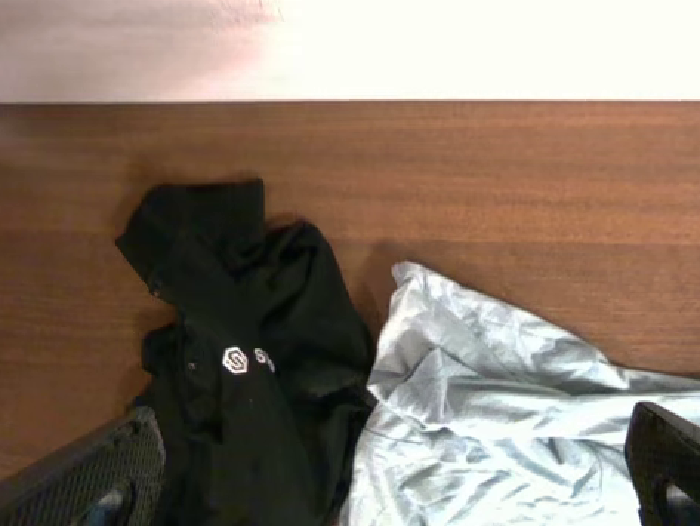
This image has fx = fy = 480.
**What left-right and up-down translation of the end effector aligns it with the cloth at (490, 445), leaving depth alone in m? Roughly is fine. Positive means right and up.**
[0.08, -0.23]

**How far forward, along the gripper's axis, is the cloth at (490, 445) from the tips of the jaws in m? Roughly is fine.**
0.21

